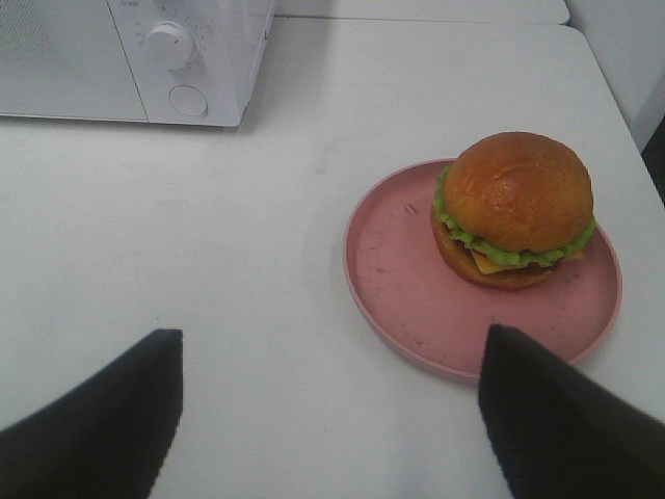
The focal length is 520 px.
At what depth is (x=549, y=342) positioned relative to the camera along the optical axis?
0.378 metres

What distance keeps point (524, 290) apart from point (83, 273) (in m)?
0.354

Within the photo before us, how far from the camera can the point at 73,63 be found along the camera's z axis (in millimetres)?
474

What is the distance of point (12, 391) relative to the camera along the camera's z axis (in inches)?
14.33

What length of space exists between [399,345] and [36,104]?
0.421m

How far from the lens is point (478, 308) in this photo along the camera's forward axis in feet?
1.310

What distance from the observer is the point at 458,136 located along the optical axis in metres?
0.535

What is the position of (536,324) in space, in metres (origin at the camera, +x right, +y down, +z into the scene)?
(0.152, 0.072, 0.389)

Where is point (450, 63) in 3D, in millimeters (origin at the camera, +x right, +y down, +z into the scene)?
(140, -195, 617)

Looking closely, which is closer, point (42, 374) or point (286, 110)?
point (42, 374)

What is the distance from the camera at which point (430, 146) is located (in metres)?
0.525

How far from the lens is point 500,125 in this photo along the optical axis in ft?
1.791

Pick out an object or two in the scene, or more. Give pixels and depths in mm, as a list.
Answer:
- burger [515, 208]: 357 mm

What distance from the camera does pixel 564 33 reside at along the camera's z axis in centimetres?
65.9

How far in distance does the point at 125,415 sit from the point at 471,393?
0.315 m

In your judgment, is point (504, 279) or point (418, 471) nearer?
point (418, 471)

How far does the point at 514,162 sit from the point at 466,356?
0.142m

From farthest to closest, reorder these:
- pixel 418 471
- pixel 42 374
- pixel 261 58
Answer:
pixel 261 58 → pixel 42 374 → pixel 418 471
